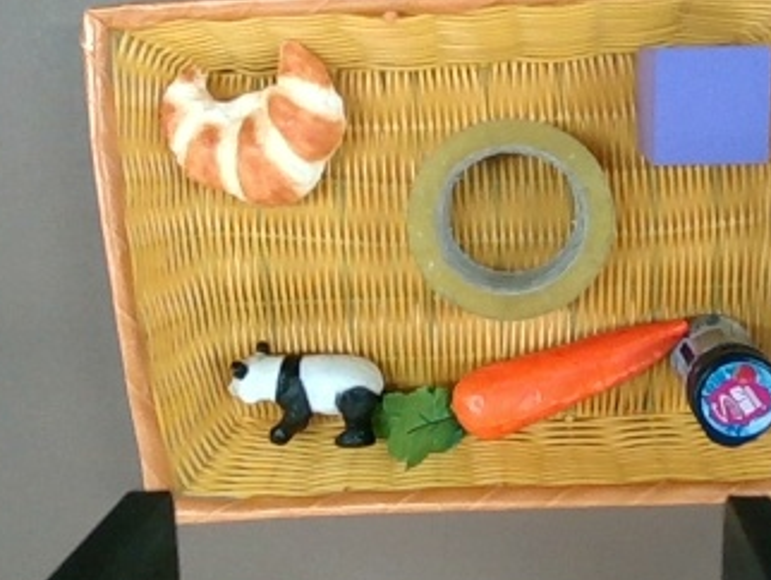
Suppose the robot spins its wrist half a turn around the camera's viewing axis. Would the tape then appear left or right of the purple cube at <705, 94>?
Right
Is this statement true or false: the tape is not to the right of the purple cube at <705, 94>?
True
